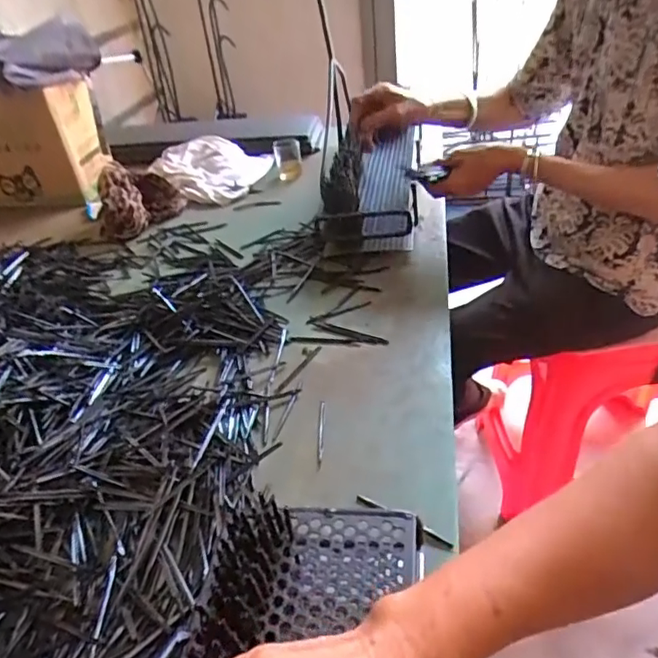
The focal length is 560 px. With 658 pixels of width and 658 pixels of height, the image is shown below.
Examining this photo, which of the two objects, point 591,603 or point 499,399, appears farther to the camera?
point 499,399

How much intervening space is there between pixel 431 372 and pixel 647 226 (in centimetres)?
39.7

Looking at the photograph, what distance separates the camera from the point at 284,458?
1.871ft

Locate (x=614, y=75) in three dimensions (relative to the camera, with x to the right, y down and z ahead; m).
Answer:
(0.370, -0.329, 0.727)

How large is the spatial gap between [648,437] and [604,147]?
56.9 centimetres

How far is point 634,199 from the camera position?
0.772 metres

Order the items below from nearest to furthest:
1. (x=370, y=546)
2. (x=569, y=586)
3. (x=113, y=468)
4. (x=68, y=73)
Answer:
(x=569, y=586) → (x=370, y=546) → (x=113, y=468) → (x=68, y=73)

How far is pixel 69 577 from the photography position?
1.627ft

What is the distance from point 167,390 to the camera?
67.5cm

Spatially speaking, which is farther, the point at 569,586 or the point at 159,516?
the point at 159,516

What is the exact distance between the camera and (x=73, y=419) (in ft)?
2.137

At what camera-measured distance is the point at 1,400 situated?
1.958 feet

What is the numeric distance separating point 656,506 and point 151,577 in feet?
1.282

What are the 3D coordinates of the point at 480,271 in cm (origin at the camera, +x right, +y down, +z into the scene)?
(31.6, -11.9, 116.7)

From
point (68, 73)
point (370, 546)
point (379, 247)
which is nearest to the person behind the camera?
point (370, 546)

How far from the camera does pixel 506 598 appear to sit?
293mm

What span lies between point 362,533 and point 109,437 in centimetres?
33.6

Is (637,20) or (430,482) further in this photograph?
(637,20)

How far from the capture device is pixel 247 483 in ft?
1.816

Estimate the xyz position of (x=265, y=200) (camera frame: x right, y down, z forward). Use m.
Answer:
(-0.134, -0.270, 1.177)

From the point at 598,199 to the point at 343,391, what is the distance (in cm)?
46.7

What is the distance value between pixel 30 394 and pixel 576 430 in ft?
2.979

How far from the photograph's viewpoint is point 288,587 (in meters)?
0.383
